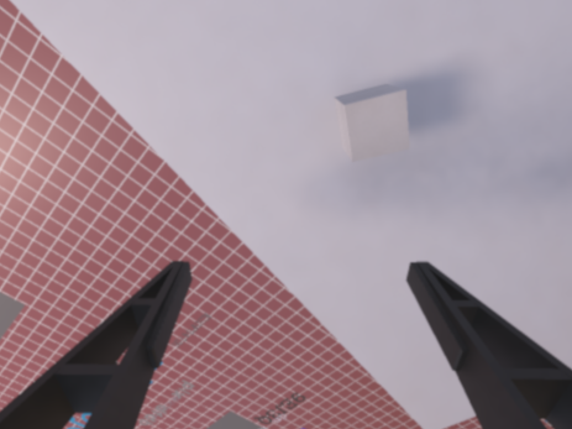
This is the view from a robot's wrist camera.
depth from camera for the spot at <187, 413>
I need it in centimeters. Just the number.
24.6
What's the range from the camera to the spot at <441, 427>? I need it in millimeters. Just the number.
261
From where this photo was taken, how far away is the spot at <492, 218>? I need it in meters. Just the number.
0.171
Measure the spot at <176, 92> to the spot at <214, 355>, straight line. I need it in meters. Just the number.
0.170
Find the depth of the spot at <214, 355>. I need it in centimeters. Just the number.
21.6
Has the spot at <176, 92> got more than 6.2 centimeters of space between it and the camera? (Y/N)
Y
